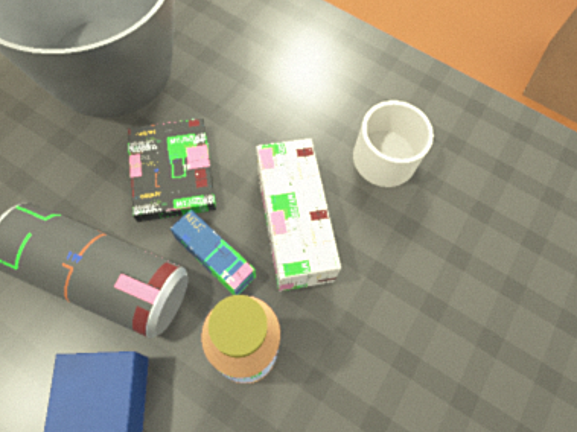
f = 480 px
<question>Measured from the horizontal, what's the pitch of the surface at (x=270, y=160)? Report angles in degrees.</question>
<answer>0 deg</answer>
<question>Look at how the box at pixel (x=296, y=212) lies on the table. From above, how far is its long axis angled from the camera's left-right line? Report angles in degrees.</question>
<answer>80 deg</answer>
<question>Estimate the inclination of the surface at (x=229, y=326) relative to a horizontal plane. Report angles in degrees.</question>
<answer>0 deg</answer>
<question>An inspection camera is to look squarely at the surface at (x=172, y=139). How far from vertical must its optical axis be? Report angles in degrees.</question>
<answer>0 deg</answer>
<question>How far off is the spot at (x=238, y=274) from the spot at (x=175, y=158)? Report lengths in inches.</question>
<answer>5 inches</answer>
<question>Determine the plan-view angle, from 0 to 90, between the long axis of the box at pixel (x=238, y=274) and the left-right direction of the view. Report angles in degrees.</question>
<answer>43 deg</answer>
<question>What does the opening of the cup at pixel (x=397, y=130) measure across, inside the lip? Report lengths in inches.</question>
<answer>2 inches</answer>
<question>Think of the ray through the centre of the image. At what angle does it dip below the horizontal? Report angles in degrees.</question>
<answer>69 deg</answer>
